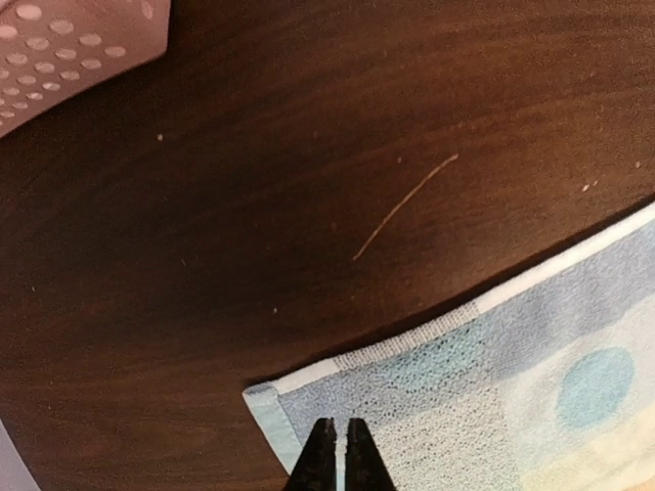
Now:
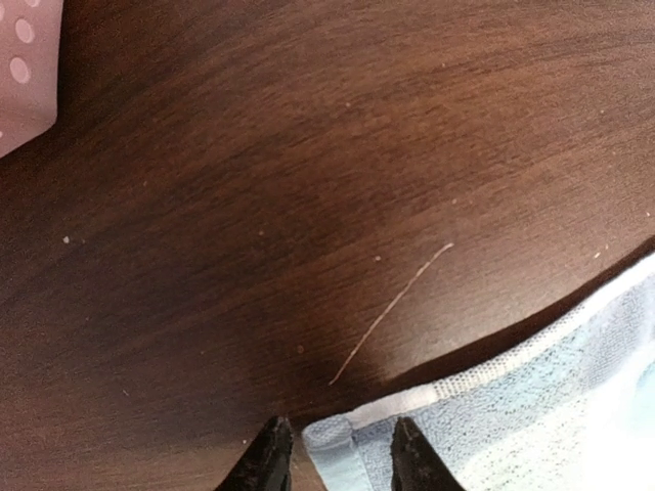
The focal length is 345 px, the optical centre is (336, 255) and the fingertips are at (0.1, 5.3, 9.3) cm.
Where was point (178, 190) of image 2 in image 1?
[256, 104]
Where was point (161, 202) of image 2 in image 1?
[242, 111]
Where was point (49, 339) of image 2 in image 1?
[126, 217]
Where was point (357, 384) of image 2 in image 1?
[375, 263]
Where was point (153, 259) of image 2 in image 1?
[229, 150]
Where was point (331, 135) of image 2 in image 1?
[371, 72]
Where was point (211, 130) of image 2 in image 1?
[285, 65]
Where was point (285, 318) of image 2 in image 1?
[325, 199]
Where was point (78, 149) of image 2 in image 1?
[181, 73]
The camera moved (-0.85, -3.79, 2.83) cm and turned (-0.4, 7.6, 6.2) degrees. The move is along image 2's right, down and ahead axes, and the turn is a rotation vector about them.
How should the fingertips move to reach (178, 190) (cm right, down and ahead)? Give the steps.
In image 1: (256, 104)
Lens distortion: too large to triangulate
Depth by eye ≈ 9.1 cm
Right of the camera ≈ -4.5 cm
Down from the camera ≈ -1.9 cm
From the fingertips = (right, down, depth) − fingertips = (-4.5, -1.9, 9.1) − (0.1, 5.3, 9.3) = (-4.6, -7.2, -0.2) cm
Between the fingers? no
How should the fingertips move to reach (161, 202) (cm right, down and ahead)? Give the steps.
In image 1: (242, 111)
Lens distortion: too large to triangulate
Depth by eye ≈ 9.1 cm
Right of the camera ≈ -5.1 cm
Down from the camera ≈ -1.6 cm
From the fingertips = (right, down, depth) − fingertips = (-5.1, -1.6, 9.1) − (0.1, 5.3, 9.3) = (-5.2, -6.9, -0.2) cm
Between the fingers? no
